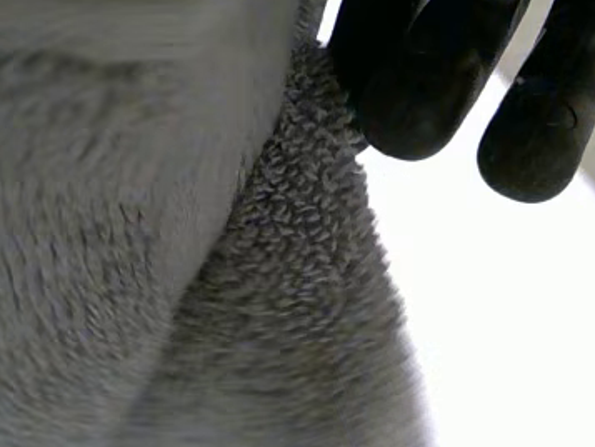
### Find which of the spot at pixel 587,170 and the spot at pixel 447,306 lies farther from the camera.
The spot at pixel 587,170.

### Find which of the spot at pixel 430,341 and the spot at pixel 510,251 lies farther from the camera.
The spot at pixel 510,251.

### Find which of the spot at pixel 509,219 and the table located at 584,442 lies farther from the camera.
The spot at pixel 509,219.

